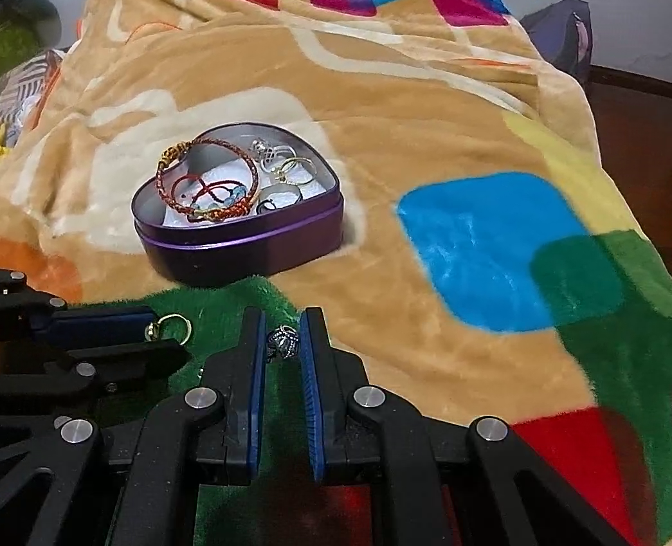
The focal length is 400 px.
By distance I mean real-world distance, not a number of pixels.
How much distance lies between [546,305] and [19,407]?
8.12 inches

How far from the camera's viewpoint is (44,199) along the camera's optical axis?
222 millimetres

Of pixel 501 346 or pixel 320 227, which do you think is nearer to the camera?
pixel 501 346

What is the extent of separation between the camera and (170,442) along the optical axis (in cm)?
6.5

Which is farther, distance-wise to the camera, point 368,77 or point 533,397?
point 368,77

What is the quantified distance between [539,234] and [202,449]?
18.7cm

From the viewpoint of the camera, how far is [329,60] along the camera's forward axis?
288 millimetres

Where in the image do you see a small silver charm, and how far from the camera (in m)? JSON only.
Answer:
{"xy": [284, 341], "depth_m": 0.129}

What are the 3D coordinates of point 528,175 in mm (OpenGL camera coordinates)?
(119, 54, -217)

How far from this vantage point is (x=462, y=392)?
140 millimetres

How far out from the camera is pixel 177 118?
27.0 cm

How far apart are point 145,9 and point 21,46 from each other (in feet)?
4.312

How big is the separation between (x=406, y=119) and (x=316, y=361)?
0.205m

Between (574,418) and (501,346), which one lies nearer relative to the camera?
(574,418)

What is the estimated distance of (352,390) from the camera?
88 mm

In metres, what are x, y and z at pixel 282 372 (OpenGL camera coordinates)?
(-0.020, -0.039, -0.151)

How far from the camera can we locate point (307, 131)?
25.3 cm

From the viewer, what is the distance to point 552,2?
3.487 feet
